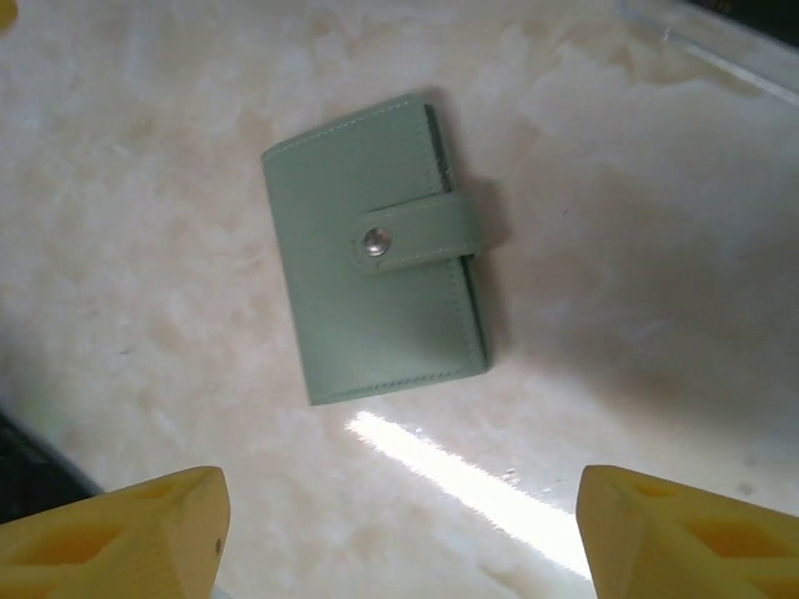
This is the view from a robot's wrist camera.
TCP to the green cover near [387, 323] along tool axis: 90 millimeters
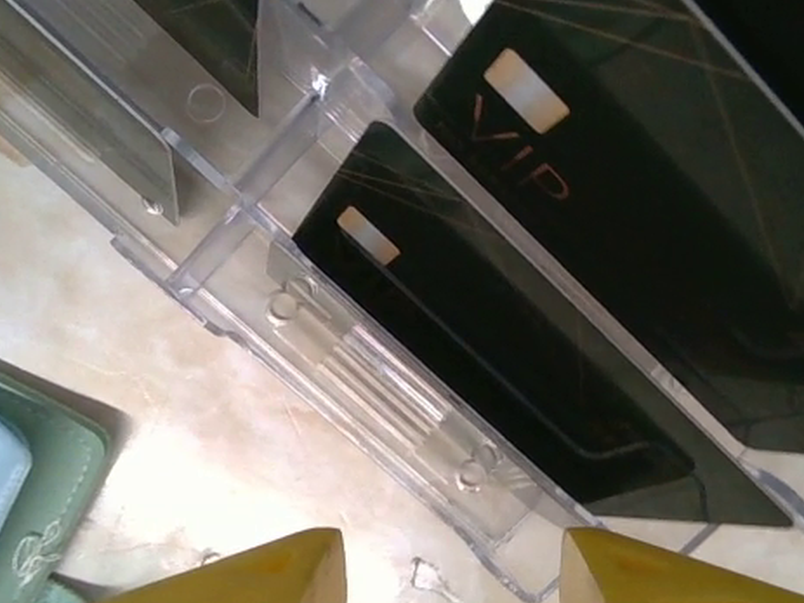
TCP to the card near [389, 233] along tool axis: 34 millimeters
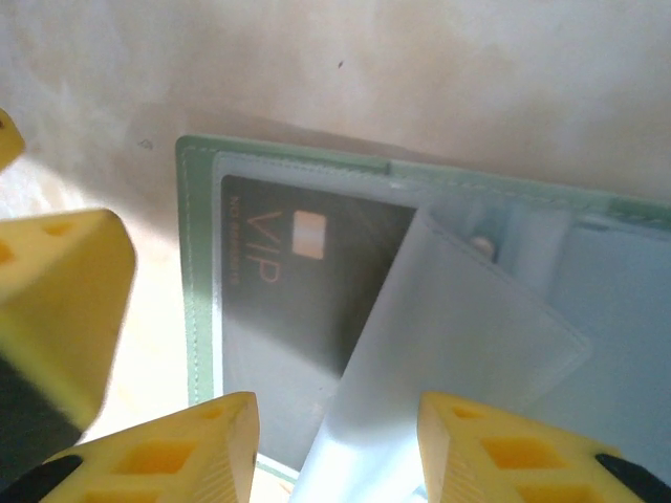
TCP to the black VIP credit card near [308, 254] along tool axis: 32 millimeters
